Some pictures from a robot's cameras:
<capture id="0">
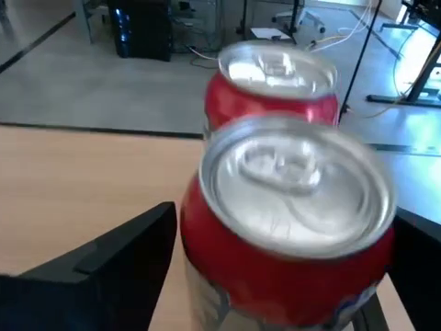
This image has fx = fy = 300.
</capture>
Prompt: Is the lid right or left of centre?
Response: right

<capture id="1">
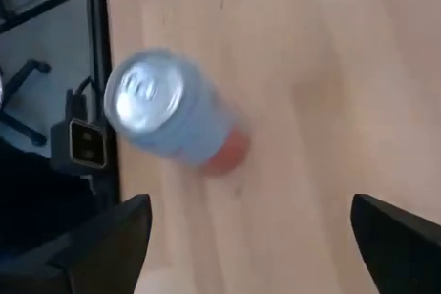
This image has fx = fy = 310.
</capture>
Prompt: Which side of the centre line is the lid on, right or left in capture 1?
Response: left

